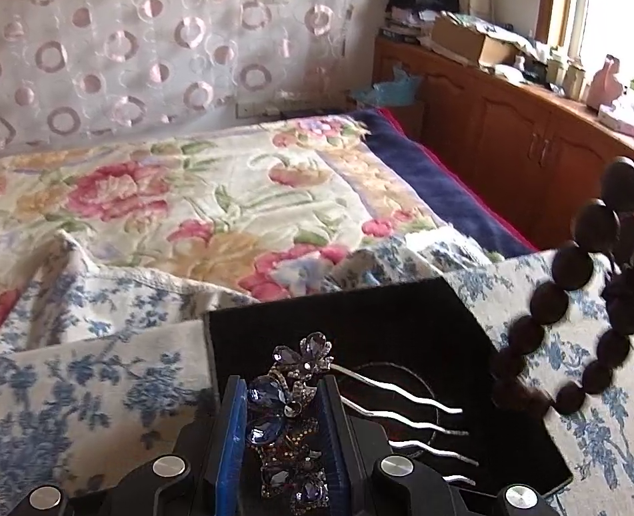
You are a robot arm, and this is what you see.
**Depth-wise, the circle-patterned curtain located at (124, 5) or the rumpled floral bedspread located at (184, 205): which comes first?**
rumpled floral bedspread

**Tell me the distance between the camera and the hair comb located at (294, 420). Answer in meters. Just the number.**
0.119

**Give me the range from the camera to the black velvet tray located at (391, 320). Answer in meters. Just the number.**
0.211

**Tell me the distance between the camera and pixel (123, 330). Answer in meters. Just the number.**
0.577

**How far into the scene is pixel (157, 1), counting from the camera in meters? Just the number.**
1.450

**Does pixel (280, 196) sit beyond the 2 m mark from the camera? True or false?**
false

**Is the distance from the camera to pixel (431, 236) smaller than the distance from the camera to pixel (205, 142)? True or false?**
true

